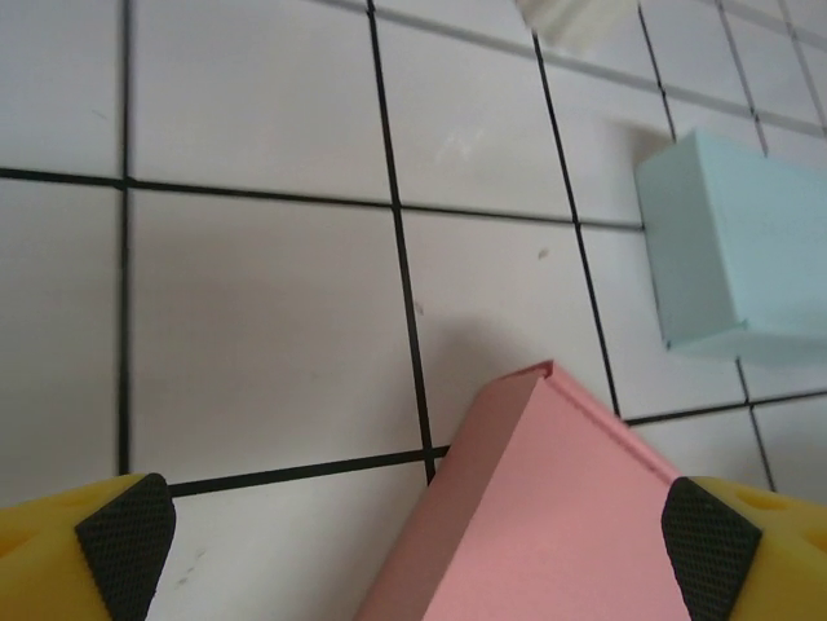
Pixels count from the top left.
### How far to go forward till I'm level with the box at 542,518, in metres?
0.046

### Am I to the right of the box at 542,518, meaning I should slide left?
no

